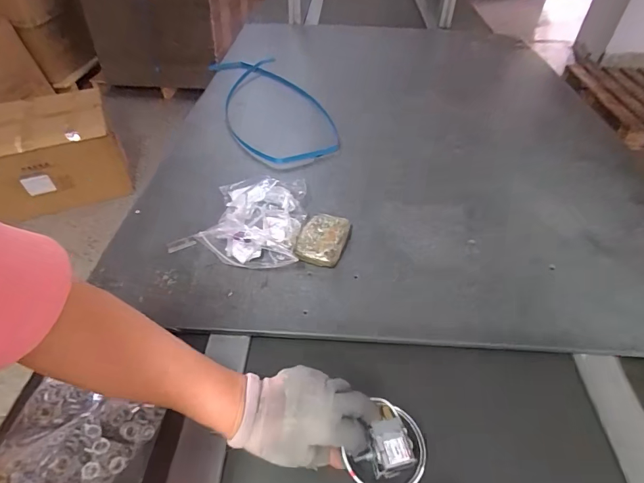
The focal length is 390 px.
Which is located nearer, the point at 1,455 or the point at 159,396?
the point at 159,396

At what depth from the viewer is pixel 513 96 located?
1157mm

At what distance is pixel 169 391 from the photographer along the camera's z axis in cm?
31.4

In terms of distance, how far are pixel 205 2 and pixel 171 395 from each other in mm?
441

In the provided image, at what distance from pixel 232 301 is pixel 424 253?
0.281 meters

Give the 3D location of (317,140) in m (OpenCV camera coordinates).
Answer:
(-0.008, -0.182, 0.694)

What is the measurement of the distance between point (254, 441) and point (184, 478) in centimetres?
9.7

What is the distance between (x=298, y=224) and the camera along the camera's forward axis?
0.566 metres

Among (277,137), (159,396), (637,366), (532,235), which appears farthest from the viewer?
(277,137)

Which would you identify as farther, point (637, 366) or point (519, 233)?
point (519, 233)

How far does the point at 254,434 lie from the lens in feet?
1.077

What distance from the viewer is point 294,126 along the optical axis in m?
0.661

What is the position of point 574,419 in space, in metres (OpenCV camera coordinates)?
(0.303, 0.215, 0.463)

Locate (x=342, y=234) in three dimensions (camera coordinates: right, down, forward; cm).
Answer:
(2.9, -1.0, 54.9)

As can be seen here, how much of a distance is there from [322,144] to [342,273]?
0.908 ft

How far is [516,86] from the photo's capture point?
114.2 centimetres

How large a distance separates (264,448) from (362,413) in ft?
0.312

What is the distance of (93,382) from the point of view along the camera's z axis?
0.300m

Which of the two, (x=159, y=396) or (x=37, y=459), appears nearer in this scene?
(x=159, y=396)

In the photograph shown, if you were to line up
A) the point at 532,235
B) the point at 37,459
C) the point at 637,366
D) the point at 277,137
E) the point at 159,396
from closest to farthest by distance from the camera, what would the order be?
the point at 159,396 → the point at 37,459 → the point at 637,366 → the point at 532,235 → the point at 277,137

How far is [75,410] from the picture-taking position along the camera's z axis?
0.384 m

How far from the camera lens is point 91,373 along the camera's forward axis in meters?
0.296

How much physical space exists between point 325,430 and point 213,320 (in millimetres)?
204
